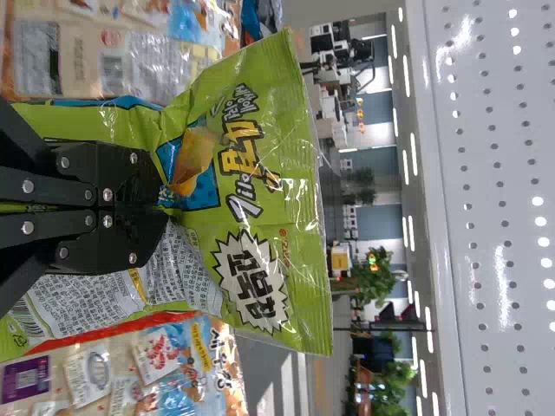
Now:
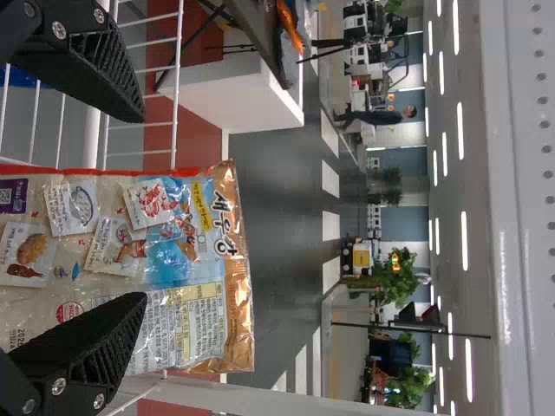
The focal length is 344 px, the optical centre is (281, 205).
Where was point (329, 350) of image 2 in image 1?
[314, 354]
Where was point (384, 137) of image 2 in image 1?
[355, 139]
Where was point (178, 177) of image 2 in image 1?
[179, 321]
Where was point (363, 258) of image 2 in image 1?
[342, 261]
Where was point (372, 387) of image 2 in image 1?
[357, 385]
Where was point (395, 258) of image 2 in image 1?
[372, 258]
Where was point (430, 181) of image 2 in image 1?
[402, 180]
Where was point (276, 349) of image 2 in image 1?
[262, 361]
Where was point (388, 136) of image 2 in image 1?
[359, 138]
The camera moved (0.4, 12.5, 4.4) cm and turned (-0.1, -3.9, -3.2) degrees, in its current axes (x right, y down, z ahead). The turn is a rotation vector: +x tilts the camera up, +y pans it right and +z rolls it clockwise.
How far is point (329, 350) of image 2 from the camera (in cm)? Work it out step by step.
In image 1: (314, 354)
Lens distortion: small
With the camera's turn undone = (314, 354) rotated by (0.1, 3.9, 3.2) degrees = (329, 357)
Shift in y = 357 − 350 = 7 px, too small to triangulate
Estimated depth ≈ 546.1 cm
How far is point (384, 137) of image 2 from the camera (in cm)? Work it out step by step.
In image 1: (355, 139)
Lens distortion: small
With the camera's turn undone = (355, 139) rotated by (0.1, 3.9, 3.2) degrees = (384, 142)
Shift in y = 142 − 137 = 5 px, too small to triangulate
Estimated depth ≈ 744.7 cm
